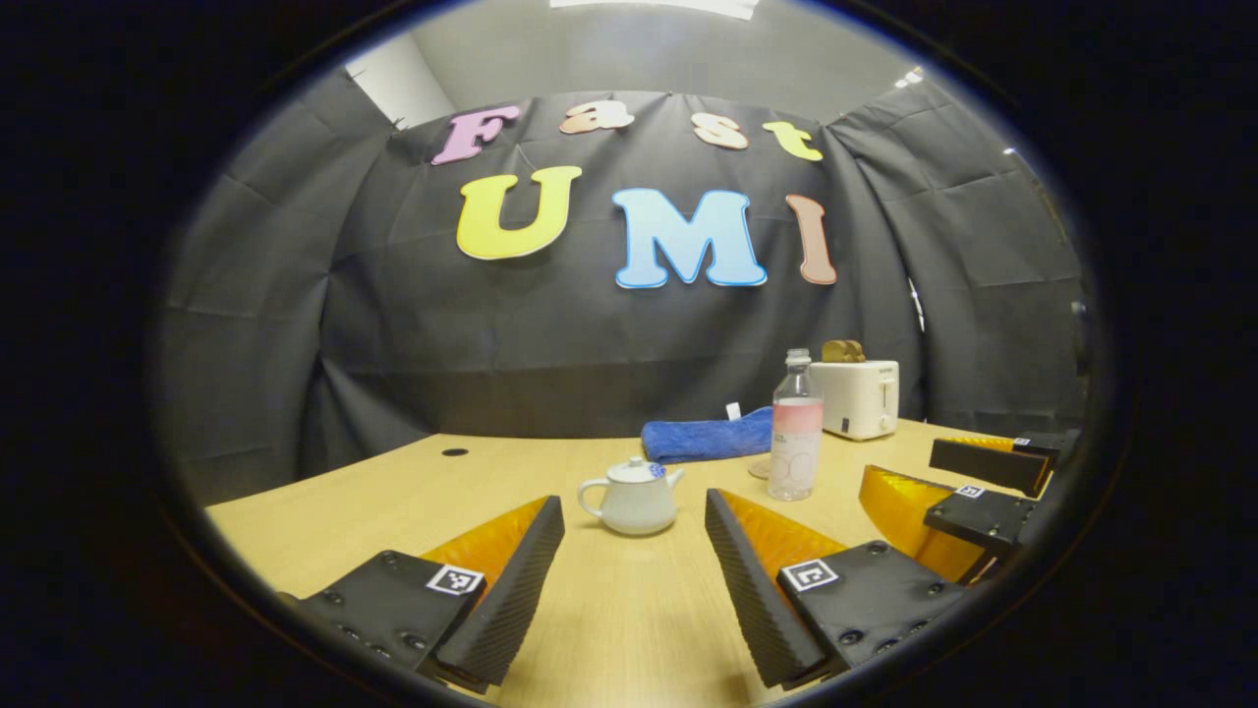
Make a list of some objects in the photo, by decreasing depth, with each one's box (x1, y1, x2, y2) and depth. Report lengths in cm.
- brown letter I: [785, 195, 836, 284]; 73.4 cm
- blue letter M: [612, 188, 767, 288]; 72.4 cm
- yellow letter U: [456, 166, 582, 260]; 69.5 cm
- blue towel: [642, 406, 772, 465]; 53.6 cm
- white toaster: [810, 361, 898, 440]; 48.9 cm
- clear plastic bottle: [768, 349, 823, 501]; 32.0 cm
- white teapot: [577, 456, 684, 535]; 28.2 cm

